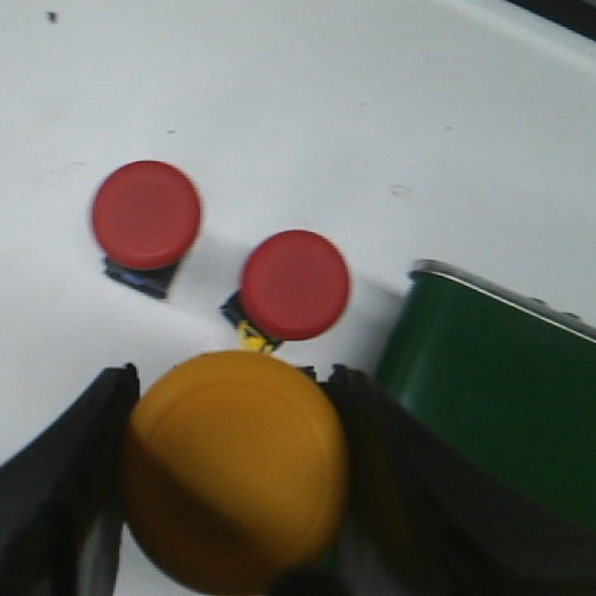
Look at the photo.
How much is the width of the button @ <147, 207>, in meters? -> 0.037
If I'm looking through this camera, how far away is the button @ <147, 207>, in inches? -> 8.2
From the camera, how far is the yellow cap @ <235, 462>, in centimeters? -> 10.0
